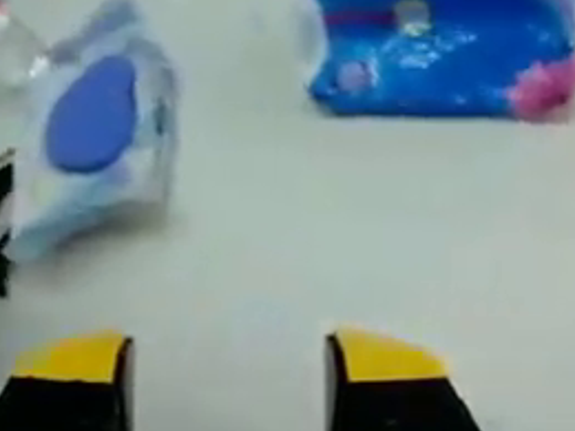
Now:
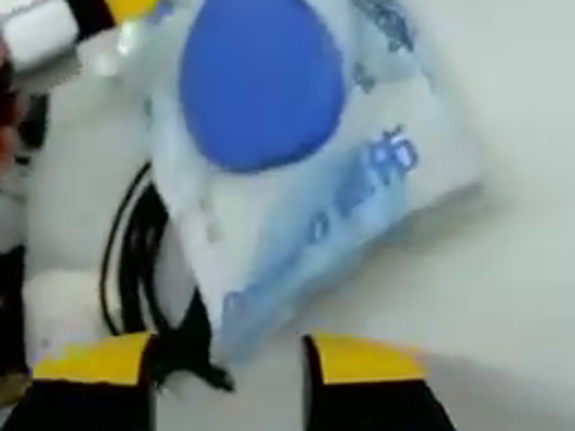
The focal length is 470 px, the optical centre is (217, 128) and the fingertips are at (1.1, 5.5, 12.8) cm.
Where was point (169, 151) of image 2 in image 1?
[29, 146]
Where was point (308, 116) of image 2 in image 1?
[104, 151]
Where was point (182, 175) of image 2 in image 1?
[29, 163]
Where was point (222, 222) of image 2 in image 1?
[38, 194]
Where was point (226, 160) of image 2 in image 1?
[56, 161]
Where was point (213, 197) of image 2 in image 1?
[40, 180]
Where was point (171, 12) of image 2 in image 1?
[68, 64]
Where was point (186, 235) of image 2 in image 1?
[17, 198]
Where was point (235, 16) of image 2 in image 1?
[98, 85]
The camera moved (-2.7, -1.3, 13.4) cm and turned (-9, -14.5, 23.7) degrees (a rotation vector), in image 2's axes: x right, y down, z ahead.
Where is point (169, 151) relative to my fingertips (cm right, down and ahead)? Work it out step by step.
Same point in image 1: (29, 146)
Lens distortion: too large to triangulate
Depth by eye ≈ 21.3 cm
Right of the camera = (x − centre x) × depth ÷ focal length = (169 − 217) × 21.3 ÷ 470 = -2.2 cm
Down from the camera = (y − centre y) × depth ÷ focal length = (151 − 128) × 21.3 ÷ 470 = 1.0 cm
From the fingertips = (right, down, depth) − fingertips = (-2.2, 1.0, 21.3) − (1.1, 5.5, 12.8) = (-3.3, -4.5, 8.5) cm
Between the fingers? no
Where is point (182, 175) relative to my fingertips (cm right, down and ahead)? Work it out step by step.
Same point in image 1: (29, 163)
Lens distortion: too large to triangulate
Depth by eye ≈ 20.0 cm
Right of the camera = (x − centre x) × depth ÷ focal length = (182 − 217) × 20.0 ÷ 470 = -1.5 cm
Down from the camera = (y − centre y) × depth ÷ focal length = (175 − 128) × 20.0 ÷ 470 = 2.0 cm
From the fingertips = (right, down, depth) − fingertips = (-1.5, 2.0, 20.0) − (1.1, 5.5, 12.8) = (-2.6, -3.5, 7.2) cm
Between the fingers? no
